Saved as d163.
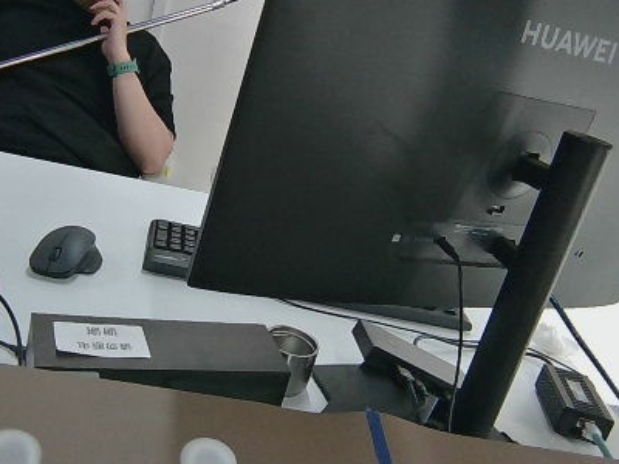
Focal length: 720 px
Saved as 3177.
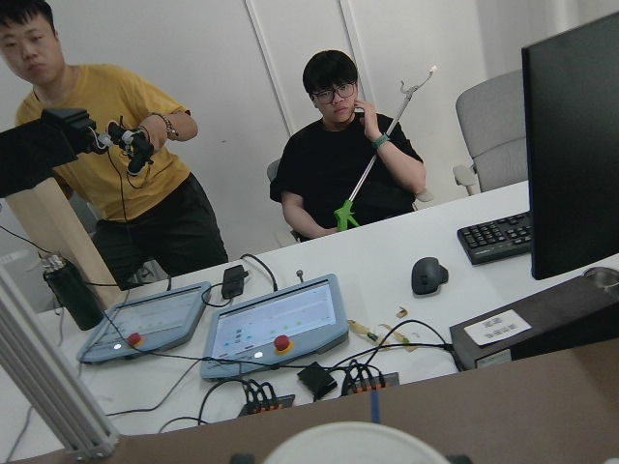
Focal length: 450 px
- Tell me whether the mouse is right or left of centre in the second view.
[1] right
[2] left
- 1
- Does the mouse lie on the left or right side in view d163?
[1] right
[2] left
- 2
